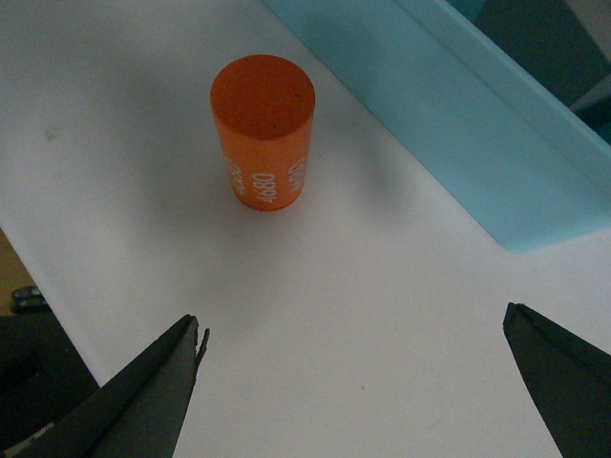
To point the jaws dead-on at the cylinder near x=263, y=129, how much should they move horizontally and vertically in the gripper frame? No need to be exact. Say it as you would aloud. -> Left: three centimetres, up: three centimetres
How much more must the gripper move forward for its fingers to be level with the cylinder near x=263, y=129? No need to be exact. Say it as you would aloud. -> Nine centimetres
